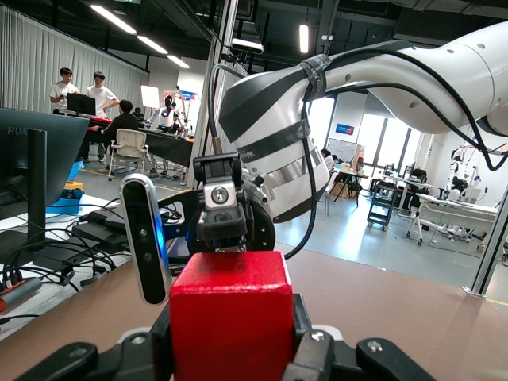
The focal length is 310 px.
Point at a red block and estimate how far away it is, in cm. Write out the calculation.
Location: (232, 298)
Edges: (170, 316), (292, 316)
Size in the image = 292 - 170 = 122 px
Physical size: about 4.9 cm
Depth = focal length * physical size / size in the image = 310 * 4.9 / 122 = 12.5 cm
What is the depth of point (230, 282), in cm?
12.7
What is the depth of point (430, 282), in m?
1.200
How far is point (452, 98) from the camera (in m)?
0.383
